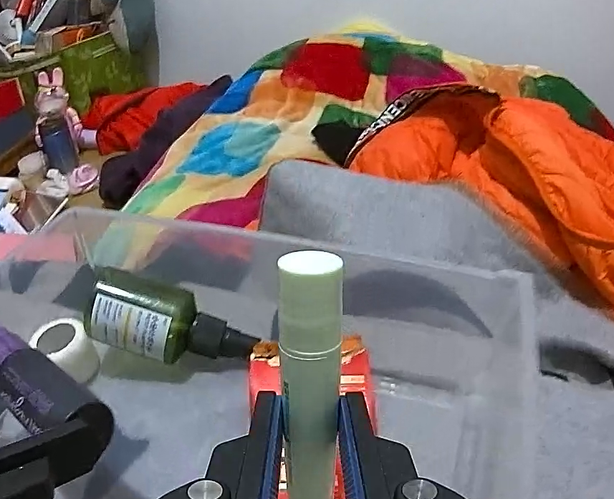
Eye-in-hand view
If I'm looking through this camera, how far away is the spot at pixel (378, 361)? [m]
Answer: Approx. 0.218 meters.
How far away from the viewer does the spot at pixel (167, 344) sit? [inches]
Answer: Approx. 8.4 inches.
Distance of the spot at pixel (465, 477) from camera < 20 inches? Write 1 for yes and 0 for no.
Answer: 1
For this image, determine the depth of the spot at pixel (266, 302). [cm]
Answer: Approx. 22.2 centimeters.
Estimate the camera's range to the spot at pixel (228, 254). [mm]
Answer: Approx. 216 millimeters.
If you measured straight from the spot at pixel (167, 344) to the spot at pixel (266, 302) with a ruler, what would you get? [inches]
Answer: Approx. 2.2 inches.
